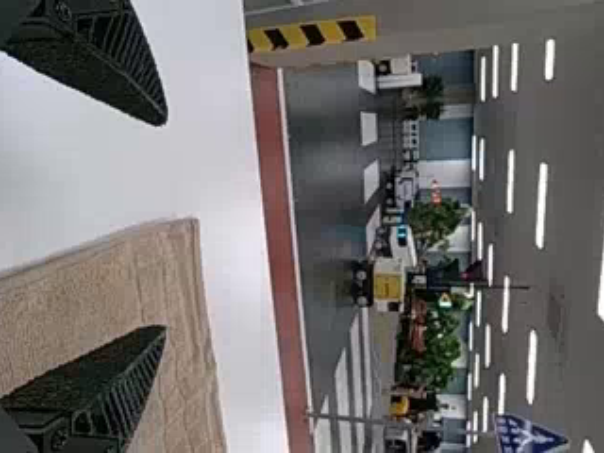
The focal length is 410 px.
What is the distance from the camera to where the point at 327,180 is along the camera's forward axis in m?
4.434

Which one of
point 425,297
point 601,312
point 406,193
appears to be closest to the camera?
point 601,312

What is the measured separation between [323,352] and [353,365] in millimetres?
1756

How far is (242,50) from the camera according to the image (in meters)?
0.551

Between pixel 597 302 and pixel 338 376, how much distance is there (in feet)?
9.551

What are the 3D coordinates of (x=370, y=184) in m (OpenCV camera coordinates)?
(1.302, -0.797, 7.616)

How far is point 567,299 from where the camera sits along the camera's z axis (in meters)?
4.884

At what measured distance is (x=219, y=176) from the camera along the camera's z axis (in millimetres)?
501

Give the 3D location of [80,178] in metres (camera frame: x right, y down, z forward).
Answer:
(-0.162, -0.035, 0.310)

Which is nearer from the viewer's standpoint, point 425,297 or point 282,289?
point 282,289

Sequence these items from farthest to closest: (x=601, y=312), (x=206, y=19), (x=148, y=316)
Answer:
1. (x=601, y=312)
2. (x=206, y=19)
3. (x=148, y=316)

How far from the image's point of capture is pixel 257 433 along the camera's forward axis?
1.948 ft

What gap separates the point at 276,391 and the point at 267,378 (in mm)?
47

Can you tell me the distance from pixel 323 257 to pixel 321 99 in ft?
5.394

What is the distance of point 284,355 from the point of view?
9.936 feet

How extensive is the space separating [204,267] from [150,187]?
0.123 m

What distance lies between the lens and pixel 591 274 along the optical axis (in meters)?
4.092

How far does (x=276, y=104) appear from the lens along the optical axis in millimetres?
2939

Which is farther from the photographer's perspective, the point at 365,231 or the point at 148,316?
the point at 365,231

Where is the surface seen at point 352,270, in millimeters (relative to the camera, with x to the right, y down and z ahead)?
(715, 627, 5762)

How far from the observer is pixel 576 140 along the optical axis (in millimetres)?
4495

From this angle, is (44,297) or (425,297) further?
(425,297)

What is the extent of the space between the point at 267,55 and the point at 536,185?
5430mm
